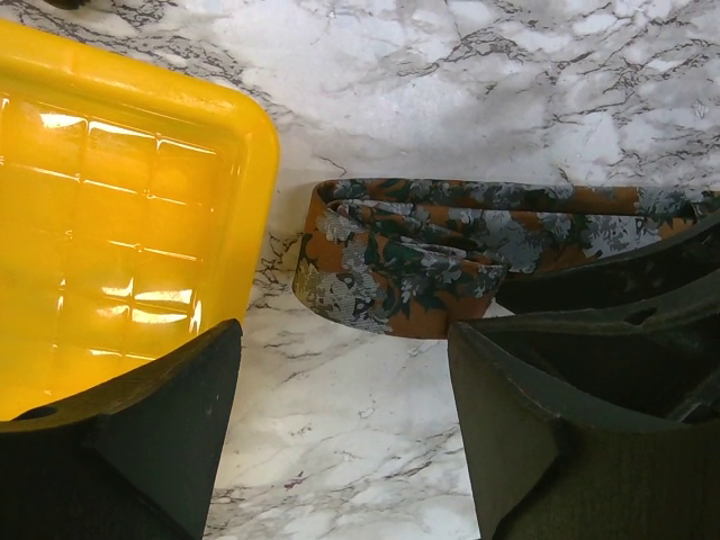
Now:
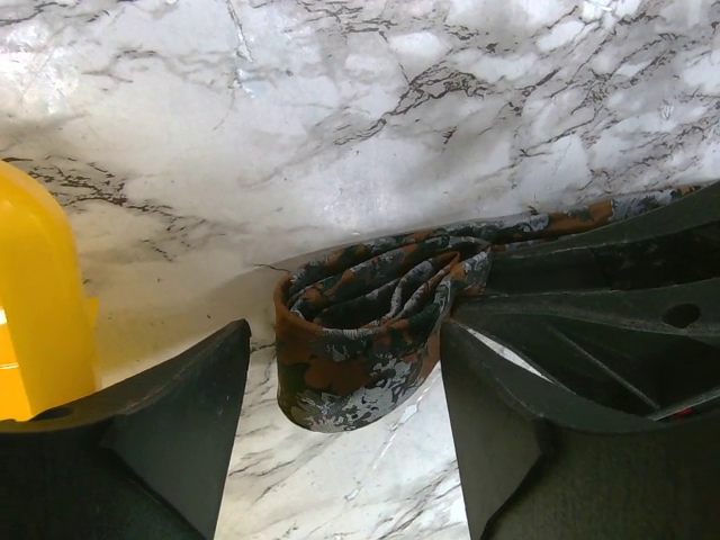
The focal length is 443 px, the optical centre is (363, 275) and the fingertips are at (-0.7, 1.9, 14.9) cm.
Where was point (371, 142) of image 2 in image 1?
[426, 79]
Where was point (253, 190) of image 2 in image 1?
[330, 97]
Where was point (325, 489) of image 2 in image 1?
[343, 397]
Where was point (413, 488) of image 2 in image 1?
[424, 431]
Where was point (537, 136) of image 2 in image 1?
[569, 106]
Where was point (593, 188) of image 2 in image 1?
[624, 167]
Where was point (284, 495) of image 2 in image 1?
[305, 387]
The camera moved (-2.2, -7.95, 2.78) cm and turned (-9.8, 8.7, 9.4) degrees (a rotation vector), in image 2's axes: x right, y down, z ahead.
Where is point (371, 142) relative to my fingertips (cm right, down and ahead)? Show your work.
Same point in image 1: (426, 79)
Lens distortion: small
Without the rotation = (426, 79) rotated by (9.8, -8.7, -9.4) degrees = (319, -22)
Disparity in y = -22 − 142 = -164 px
Pixels from centre = -22 − 275 = -297 px
Depth = (focal length × move down − pixels from centre × move ahead) ÷ disparity = (443 × (-7.95) − (-297) × 2.78) ÷ (-164) = (-3521.85 − (-825.66)) ÷ (-164) = -2696.19 ÷ (-164) = 16.4 cm
Right of the camera = (x − centre x) × depth ÷ focal length = (371 − 363) × 16.4 ÷ 443 = 0.3 cm
Down from the camera = (y − centre y) × depth ÷ focal length = (142 − 275) × 16.4 ÷ 443 = -4.9 cm
Offset = (right, down, depth) − fingertips = (0.3, -4.9, 16.4) − (-0.7, 1.9, 14.9) = (1.0, -6.8, 1.5) cm
Between the fingers? no
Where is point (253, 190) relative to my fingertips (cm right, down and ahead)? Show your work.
Same point in image 1: (330, 97)
Lens distortion: small
Without the rotation = (330, 97) rotated by (9.8, -8.7, -9.4) degrees = (216, 10)
Disparity in y = 10 − 190 = -180 px
Pixels from centre = 10 − 275 = -265 px
Depth = (focal length × move down − pixels from centre × move ahead) ÷ disparity = (443 × (-7.95) − (-265) × 2.78) ÷ (-180) = (-3521.85 − (-736.7)) ÷ (-180) = -2785.15 ÷ (-180) = 15.5 cm
Right of the camera = (x − centre x) × depth ÷ focal length = (253 − 363) × 15.5 ÷ 443 = -3.8 cm
Down from the camera = (y − centre y) × depth ÷ focal length = (190 − 275) × 15.5 ÷ 443 = -3.0 cm
Offset = (right, down, depth) − fingertips = (-3.8, -3.0, 15.5) − (-0.7, 1.9, 14.9) = (-3.1, -4.9, 0.6) cm
Between the fingers? no
